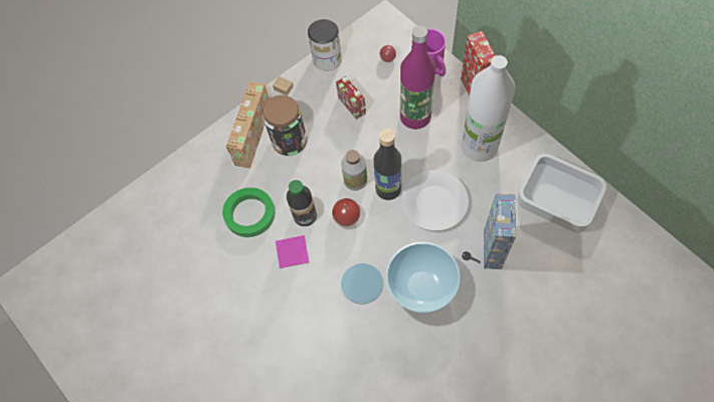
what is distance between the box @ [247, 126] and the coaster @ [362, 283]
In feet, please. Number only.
1.4
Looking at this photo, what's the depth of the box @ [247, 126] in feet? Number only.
4.7
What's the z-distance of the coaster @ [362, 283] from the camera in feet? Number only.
4.4
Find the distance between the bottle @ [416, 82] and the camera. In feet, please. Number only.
4.4
